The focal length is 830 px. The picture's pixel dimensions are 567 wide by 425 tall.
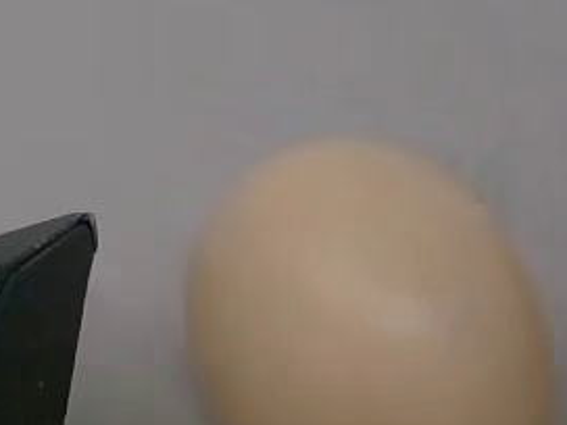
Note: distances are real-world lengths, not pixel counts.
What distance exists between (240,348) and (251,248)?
0.011 m

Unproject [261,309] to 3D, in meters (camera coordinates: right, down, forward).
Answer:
(-0.002, 0.010, 0.083)

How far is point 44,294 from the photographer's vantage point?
8.4 cm

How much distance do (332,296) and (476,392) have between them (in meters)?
0.017

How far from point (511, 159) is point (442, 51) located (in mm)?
31

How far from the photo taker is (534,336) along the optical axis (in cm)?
8.7

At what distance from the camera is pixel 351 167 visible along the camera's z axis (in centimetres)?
9.3

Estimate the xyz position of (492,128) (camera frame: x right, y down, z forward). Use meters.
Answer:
(0.037, -0.015, 0.146)

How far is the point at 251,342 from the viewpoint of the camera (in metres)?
0.082

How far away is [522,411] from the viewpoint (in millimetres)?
82

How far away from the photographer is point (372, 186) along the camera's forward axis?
0.090 m

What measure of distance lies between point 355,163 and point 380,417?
3.0cm

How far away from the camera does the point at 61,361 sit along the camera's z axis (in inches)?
3.49

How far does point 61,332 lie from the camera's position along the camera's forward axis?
89mm

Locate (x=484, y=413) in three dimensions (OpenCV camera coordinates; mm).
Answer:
(20, 20, 80)

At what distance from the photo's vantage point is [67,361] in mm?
90
